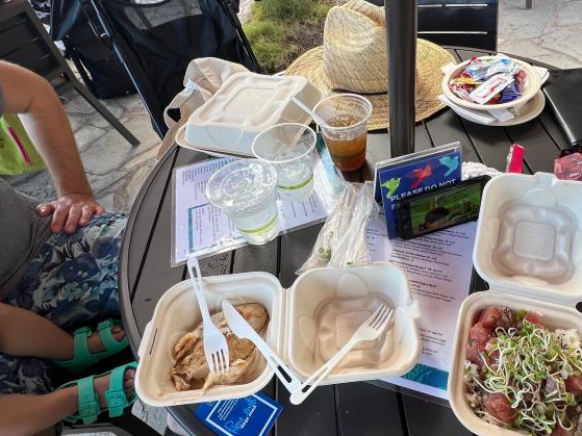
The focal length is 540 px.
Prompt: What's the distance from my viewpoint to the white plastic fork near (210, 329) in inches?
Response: 19.2

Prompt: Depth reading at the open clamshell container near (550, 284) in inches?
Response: 20.4

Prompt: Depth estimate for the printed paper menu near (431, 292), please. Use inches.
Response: 22.3

